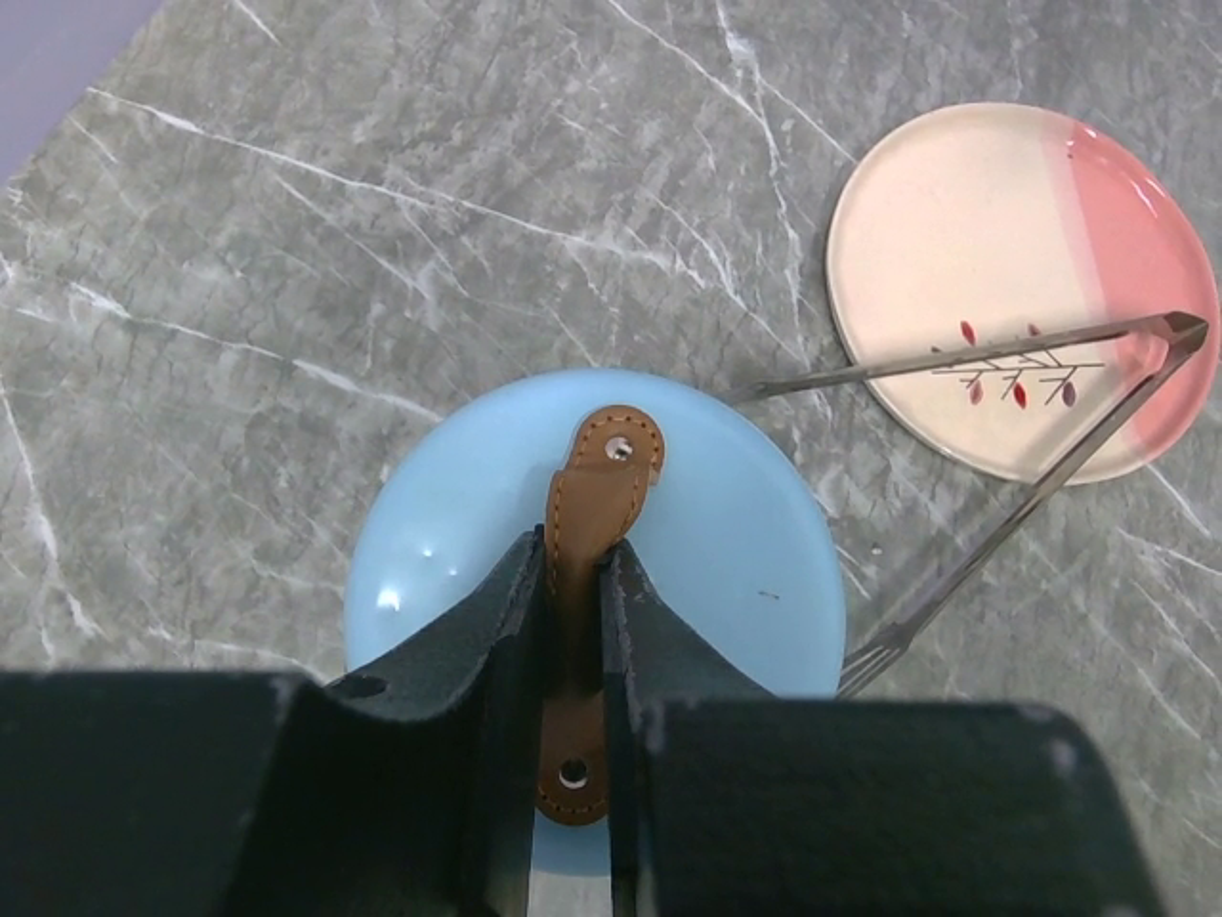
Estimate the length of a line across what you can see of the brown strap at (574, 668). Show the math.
Real size ≈ 8.0 cm
Endpoints: (551, 815), (617, 406)
Apparent size = √((617 - 551)² + (815 - 406)²) = 414 px
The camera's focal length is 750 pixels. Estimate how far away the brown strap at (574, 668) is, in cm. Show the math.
Distance from the camera = focal length · real size / apparent size = 750 · 8.0 / 414 = 14.5 cm
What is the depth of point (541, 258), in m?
0.370
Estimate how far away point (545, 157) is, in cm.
38.3
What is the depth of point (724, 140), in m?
0.396
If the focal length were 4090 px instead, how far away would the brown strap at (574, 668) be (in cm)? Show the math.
Distance from the camera = focal length · real size / apparent size = 4090 · 8.0 / 414 = 79.0 cm
